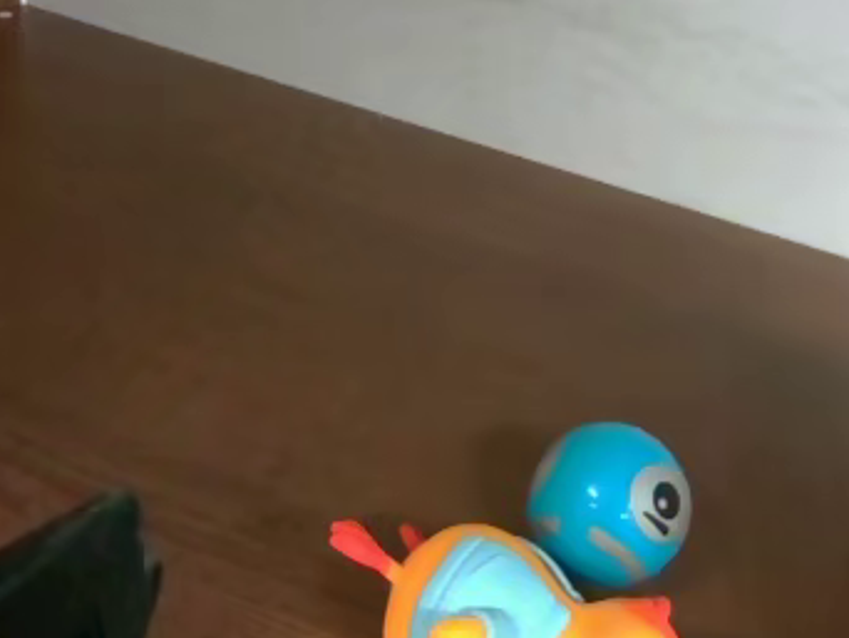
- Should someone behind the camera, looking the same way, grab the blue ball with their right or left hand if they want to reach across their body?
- Left
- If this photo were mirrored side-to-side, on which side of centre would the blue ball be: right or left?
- Left
